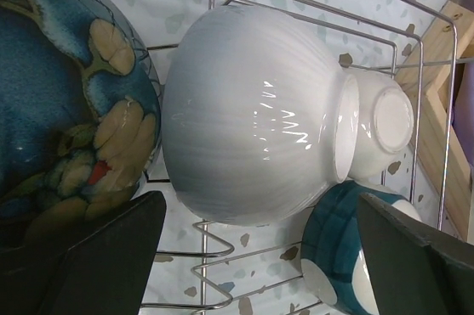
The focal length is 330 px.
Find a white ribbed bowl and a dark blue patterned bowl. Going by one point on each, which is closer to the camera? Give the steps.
White ribbed bowl: pixel (256, 116), depth ~ 13.1 cm
Dark blue patterned bowl: pixel (69, 95), depth ~ 9.1 cm
Depths: 9.1 < 13.1
Closer to the camera: dark blue patterned bowl
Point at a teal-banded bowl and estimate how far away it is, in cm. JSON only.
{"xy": [340, 261], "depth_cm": 23.7}
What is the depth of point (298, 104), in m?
0.137
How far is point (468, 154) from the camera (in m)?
0.397
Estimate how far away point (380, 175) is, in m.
0.367
